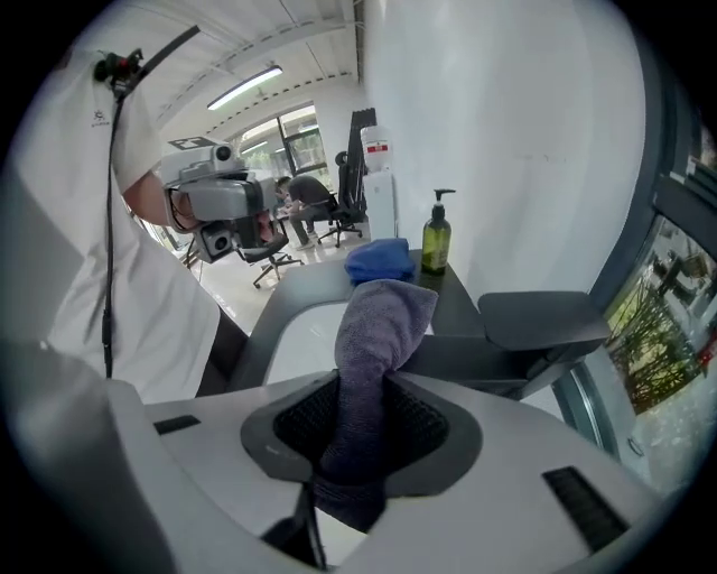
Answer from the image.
(1) Find the distance between the spot at pixel (x=384, y=332) and the camera. Use centimeters. Leave out the unit.
Solution: 10.6
(2) Let me know how far beyond the spot at pixel (x=247, y=244) the spot at pixel (x=306, y=169) sits along the viewing direction. Use centimeters. Leave out the unit.
Solution: 321.0
(3) Okay, how far behind the cloth at (x=381, y=318) does the spot at pixel (x=456, y=158) sit in centimeters? Leave out the unit.
Solution: 28.6
(4) Would you say the spot at pixel (x=494, y=327) lies more than 13cm from where the camera is? (yes/no)
Solution: no
(5) How far from the spot at pixel (x=456, y=158) is the cloth at (x=381, y=318) in centimeters? Leave out the unit.
Solution: 56.9
(6) What's the depth to the spot at pixel (x=283, y=262) in centimeters? Leave out the unit.
Solution: 190.2
(7) Depth to the spot at pixel (x=337, y=138), please. Use centimeters. Leave out the unit.
Solution: 255.8
